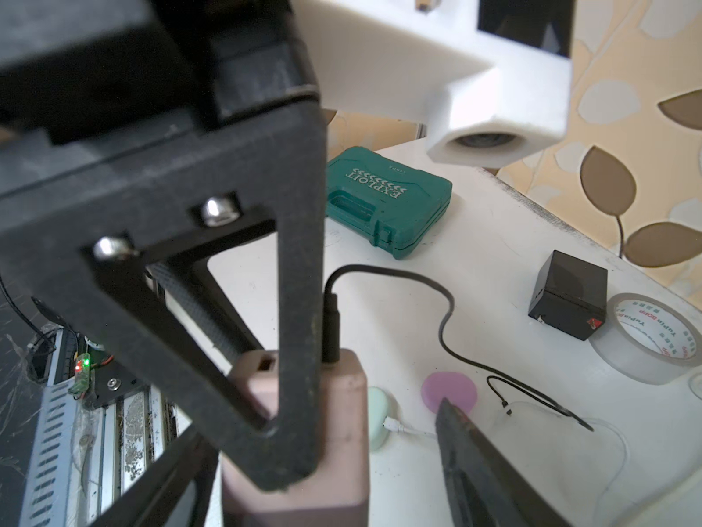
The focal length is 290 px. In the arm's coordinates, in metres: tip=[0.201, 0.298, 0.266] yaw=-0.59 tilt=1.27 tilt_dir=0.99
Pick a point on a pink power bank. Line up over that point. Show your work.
Pink power bank: pixel (345, 411)
Spot straight below the gripper: (327, 426)
Offset right in the image: about 0.005 m
Offset up in the image: about -0.002 m
Image right, in the arm's axes = (cos(yaw), sin(yaw)) = (cos(-0.59), sin(-0.59)) = (0.831, -0.556)
Image up, in the arm's axes = (-sin(yaw), cos(yaw)) = (0.556, 0.831)
Move = offset right * image right + offset up * image up = 0.005 * (0.831, -0.556) + (-0.002) * (0.556, 0.831) = (0.003, -0.004) m
New position = tip + move = (0.201, 0.298) + (0.003, -0.004) = (0.204, 0.294) m
Length of the move = sqrt(0.003^2 + (-0.004)^2) = 0.005 m
Lined up to begin with (within 0.02 m)? 0.005 < 0.02, so yes
